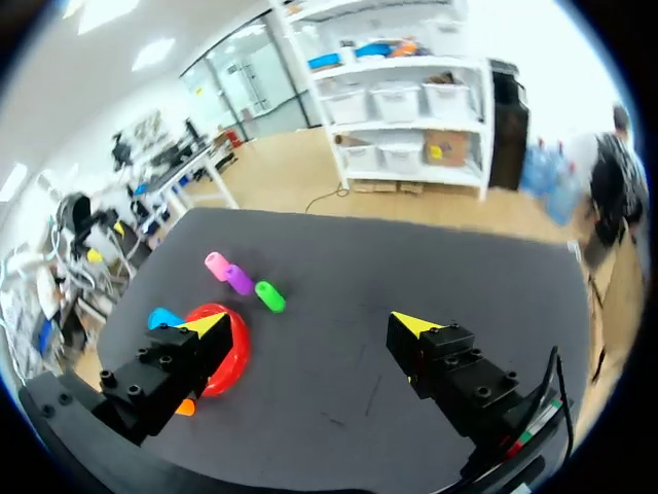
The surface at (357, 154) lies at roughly 146.1cm from the camera.
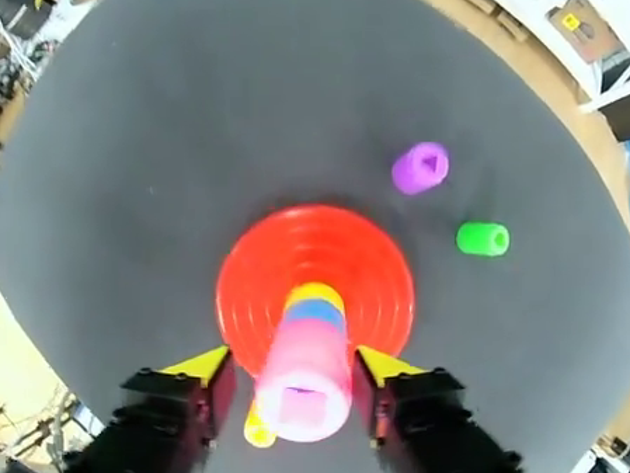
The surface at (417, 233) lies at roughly 25.8cm from the camera.
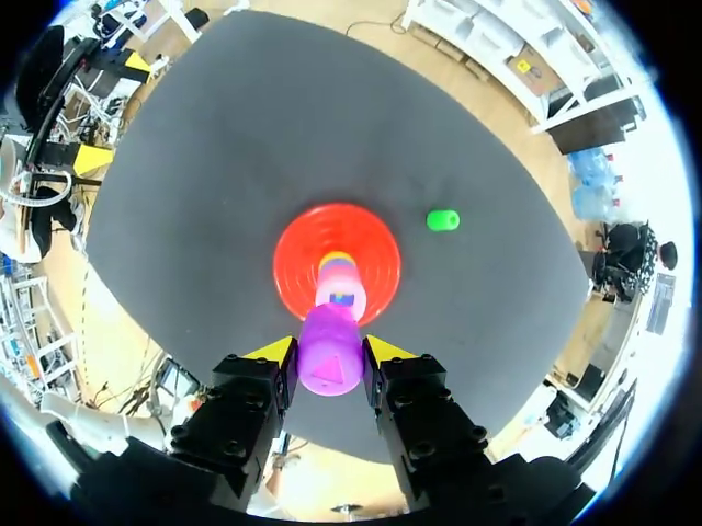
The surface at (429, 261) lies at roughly 32.3cm from the camera.
